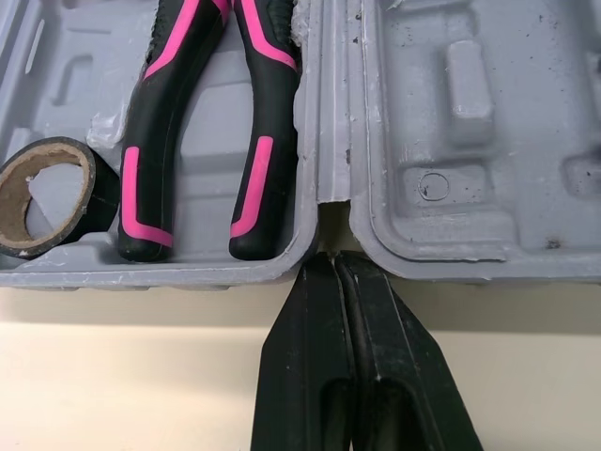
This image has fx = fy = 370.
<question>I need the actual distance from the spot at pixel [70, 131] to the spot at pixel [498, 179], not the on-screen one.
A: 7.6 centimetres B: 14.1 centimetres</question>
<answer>B</answer>
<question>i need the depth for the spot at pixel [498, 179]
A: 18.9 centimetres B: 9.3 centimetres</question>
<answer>B</answer>
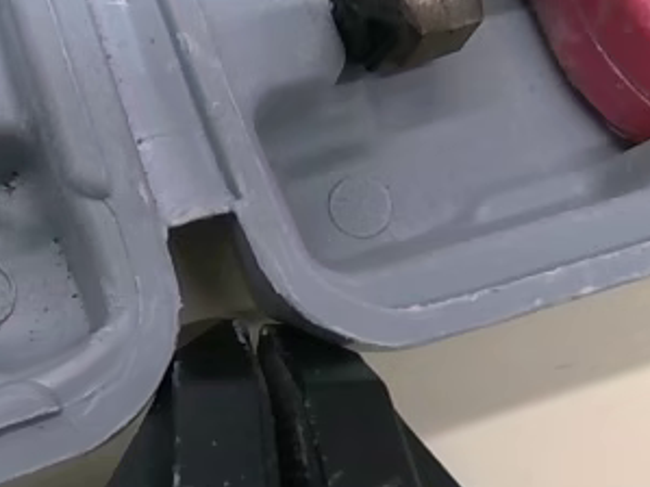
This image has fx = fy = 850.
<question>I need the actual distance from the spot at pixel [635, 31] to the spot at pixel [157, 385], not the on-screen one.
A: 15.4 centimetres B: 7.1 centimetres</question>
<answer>B</answer>
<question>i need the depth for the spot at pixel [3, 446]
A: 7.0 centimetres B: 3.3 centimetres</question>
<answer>A</answer>
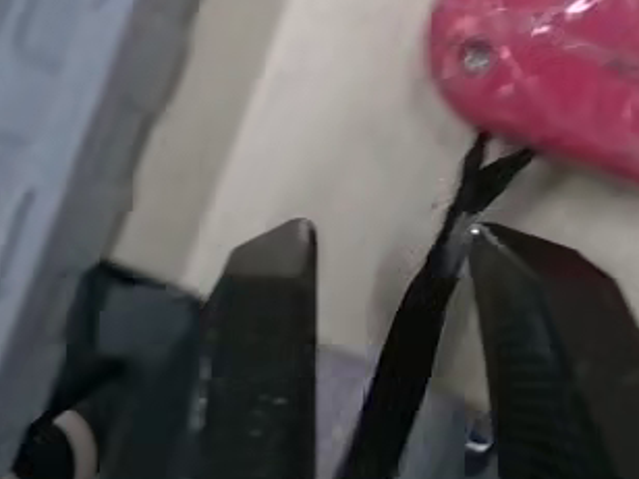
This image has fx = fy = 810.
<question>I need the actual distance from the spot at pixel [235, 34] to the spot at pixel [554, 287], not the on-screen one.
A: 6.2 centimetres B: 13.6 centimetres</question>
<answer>A</answer>
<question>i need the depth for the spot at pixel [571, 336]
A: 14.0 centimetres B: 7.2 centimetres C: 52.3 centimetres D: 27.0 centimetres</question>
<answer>B</answer>
